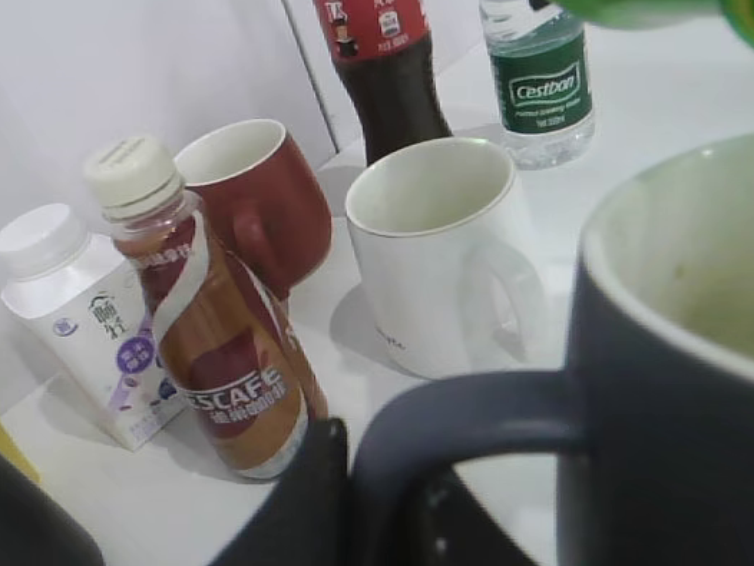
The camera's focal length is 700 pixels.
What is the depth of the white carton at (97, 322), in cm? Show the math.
Physical span ≈ 12.7 cm
Endpoints: (16, 219), (173, 418)
Span in pixels = √((173 − 16)² + (418 − 219)²) = 253 px
Depth = focal length × physical span ÷ span in pixels = 700 × 12.7 ÷ 253 = 35.1 cm
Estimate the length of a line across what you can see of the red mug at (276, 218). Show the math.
Physical span ≈ 11.3 cm
Endpoints: (217, 129), (313, 273)
Span in pixels = √((313 − 217)² + (273 − 129)²) = 173 px
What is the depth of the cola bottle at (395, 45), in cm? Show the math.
Physical span ≈ 5.8 cm
Endpoints: (335, 65), (430, 34)
Span in pixels = √((430 − 335)² + (65 − 34)²) = 100 px
Depth = focal length × physical span ÷ span in pixels = 700 × 5.8 ÷ 100 = 40.6 cm
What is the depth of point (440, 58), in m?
0.648
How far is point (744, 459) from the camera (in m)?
0.069
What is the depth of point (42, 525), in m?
0.278
